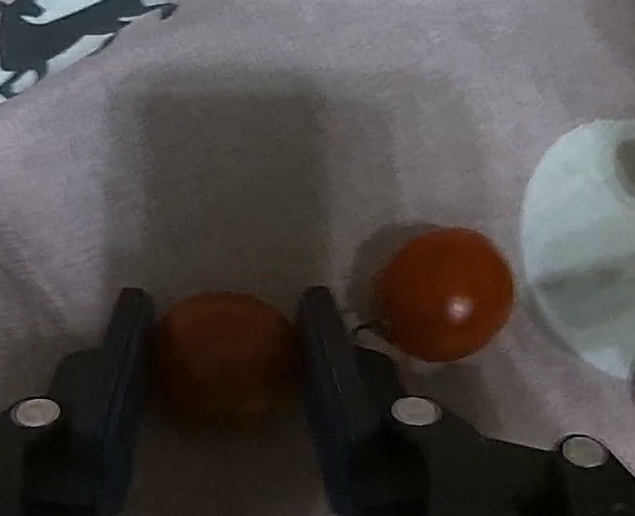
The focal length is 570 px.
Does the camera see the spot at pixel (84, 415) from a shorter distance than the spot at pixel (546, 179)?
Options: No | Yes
Yes
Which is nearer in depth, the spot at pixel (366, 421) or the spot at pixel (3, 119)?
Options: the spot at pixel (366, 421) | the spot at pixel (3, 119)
the spot at pixel (366, 421)
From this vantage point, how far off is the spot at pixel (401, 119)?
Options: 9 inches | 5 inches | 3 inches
5 inches
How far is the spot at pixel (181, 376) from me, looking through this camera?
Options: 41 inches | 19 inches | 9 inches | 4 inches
4 inches
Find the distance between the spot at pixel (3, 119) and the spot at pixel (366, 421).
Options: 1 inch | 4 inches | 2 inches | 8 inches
4 inches
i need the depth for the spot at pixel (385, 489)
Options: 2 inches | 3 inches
3 inches
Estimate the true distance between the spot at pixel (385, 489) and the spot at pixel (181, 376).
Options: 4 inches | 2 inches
2 inches
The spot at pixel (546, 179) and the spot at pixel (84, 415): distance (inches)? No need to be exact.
5 inches
